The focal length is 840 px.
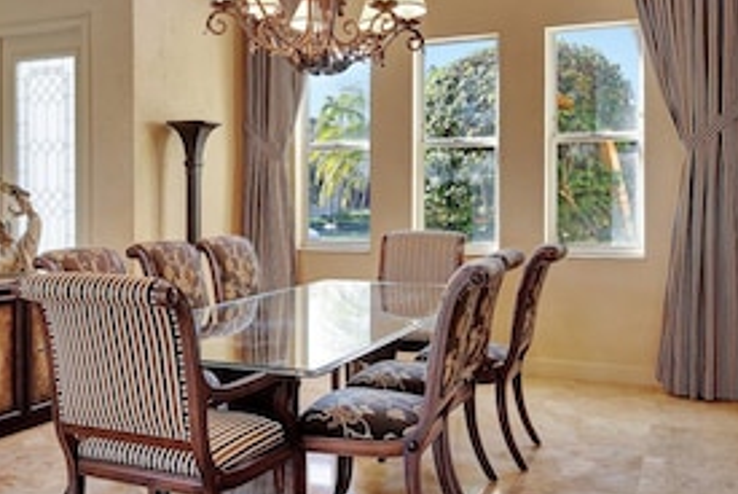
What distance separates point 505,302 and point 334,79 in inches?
79.2

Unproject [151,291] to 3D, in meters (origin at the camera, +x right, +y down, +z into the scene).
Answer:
(-0.57, 0.11, 2.14)

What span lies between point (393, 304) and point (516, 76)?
7.98 ft

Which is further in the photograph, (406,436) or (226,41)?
(226,41)

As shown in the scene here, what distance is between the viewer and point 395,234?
475 centimetres

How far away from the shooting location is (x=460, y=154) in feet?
19.1

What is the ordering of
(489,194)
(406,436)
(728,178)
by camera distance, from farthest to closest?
(489,194) → (728,178) → (406,436)

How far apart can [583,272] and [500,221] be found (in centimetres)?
63

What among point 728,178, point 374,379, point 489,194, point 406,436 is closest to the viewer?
point 406,436

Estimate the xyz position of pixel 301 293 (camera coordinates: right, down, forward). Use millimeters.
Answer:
(-337, 225, 4086)

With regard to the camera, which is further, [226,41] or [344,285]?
[226,41]

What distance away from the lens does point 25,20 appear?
5581 millimetres

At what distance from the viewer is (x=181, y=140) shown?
558 centimetres

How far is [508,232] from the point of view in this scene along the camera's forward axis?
5.64 metres

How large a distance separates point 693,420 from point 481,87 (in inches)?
98.5

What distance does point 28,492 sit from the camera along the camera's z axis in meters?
3.33

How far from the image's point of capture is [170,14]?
18.0 feet

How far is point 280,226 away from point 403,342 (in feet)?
7.03

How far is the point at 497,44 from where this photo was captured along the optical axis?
18.5 feet

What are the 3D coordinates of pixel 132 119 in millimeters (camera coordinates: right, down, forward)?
(-1513, -817, 5218)

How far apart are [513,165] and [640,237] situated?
0.91 m

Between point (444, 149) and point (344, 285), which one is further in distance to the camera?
point (444, 149)

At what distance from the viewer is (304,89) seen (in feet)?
19.7
